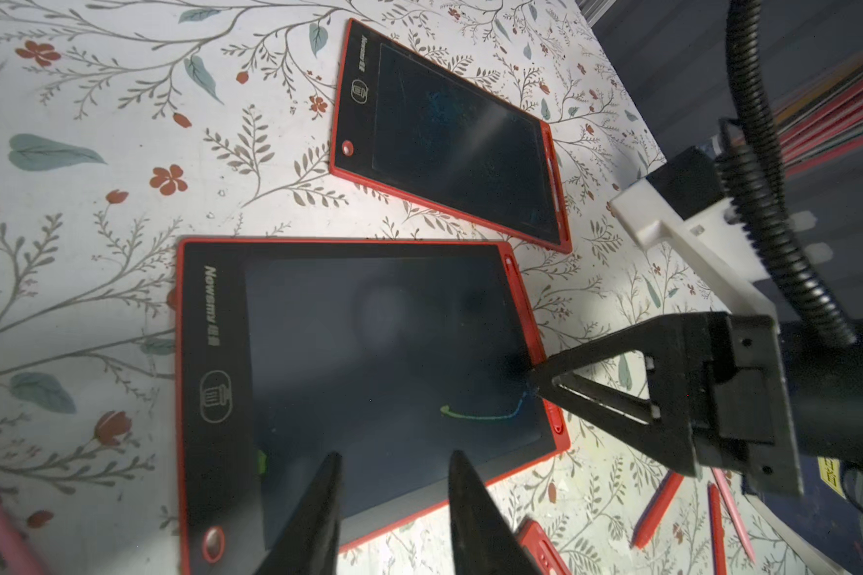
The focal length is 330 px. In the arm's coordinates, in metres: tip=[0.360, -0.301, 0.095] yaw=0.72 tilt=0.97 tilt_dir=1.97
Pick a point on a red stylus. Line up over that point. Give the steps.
Red stylus: pixel (659, 504)
Where the gripper would land: (326, 457)
Offset right in the picture ≈ 0.251 m
Offset up in the picture ≈ -0.032 m
Picture right, in the arm's axes = (cos(yaw), sin(yaw)) = (cos(0.72), sin(0.72)) = (0.752, 0.659)
Picture up, in the arm's axes = (-sin(yaw), cos(yaw)) = (-0.659, 0.752)
Move = offset right × picture right + offset up × picture up = 0.251 × (0.752, 0.659) + (-0.032) × (-0.659, 0.752) = (0.210, 0.141) m
New position = tip + move = (0.360, -0.301) + (0.210, 0.141) = (0.570, -0.160) m
Distance to move = √(0.210² + 0.141²) = 0.253 m
Lined up to begin with (within 0.02 m)? 0.253 ≥ 0.02, so no
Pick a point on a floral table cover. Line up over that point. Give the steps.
Floral table cover: pixel (128, 116)
Where the gripper would land: (326, 457)
Offset right in the picture ≈ -0.119 m
Offset up in the picture ≈ 0.148 m
Picture right, in the arm's axes = (cos(yaw), sin(yaw)) = (cos(0.72), sin(0.72)) = (0.752, 0.659)
Picture up, in the arm's axes = (-sin(yaw), cos(yaw)) = (-0.659, 0.752)
Move = offset right × picture right + offset up × picture up = -0.119 × (0.752, 0.659) + 0.148 × (-0.659, 0.752) = (-0.187, 0.033) m
New position = tip + move = (0.360, -0.301) + (-0.187, 0.033) = (0.173, -0.268) m
Distance to move = √((-0.187)² + 0.033²) = 0.190 m
Lined up to begin with (within 0.02 m)? 0.190 ≥ 0.02, so no
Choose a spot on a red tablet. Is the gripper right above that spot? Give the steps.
Red tablet: pixel (431, 140)
Where the gripper would land: (326, 457)
Offset right in the picture ≈ 0.062 m
Offset up in the picture ≈ 0.207 m
Picture right, in the arm's axes = (cos(yaw), sin(yaw)) = (cos(0.72), sin(0.72)) = (0.752, 0.659)
Picture up, in the arm's axes = (-sin(yaw), cos(yaw)) = (-0.659, 0.752)
Move = offset right × picture right + offset up × picture up = 0.062 × (0.752, 0.659) + 0.207 × (-0.659, 0.752) = (-0.090, 0.197) m
New position = tip + move = (0.360, -0.301) + (-0.090, 0.197) = (0.270, -0.104) m
Distance to move = √((-0.090)² + 0.197²) = 0.217 m
Lined up (within 0.02 m)? 0.217 ≥ 0.02, so no
